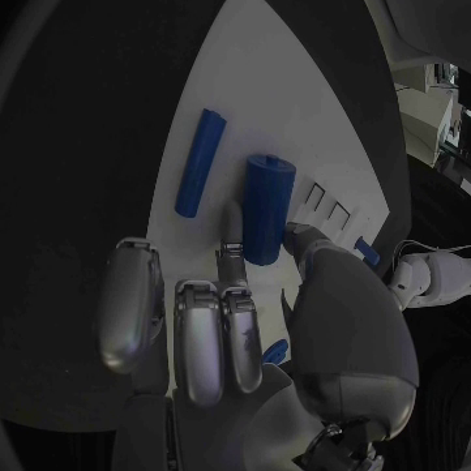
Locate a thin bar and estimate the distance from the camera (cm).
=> (198,162), 8.4cm
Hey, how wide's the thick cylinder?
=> approx. 3.0cm
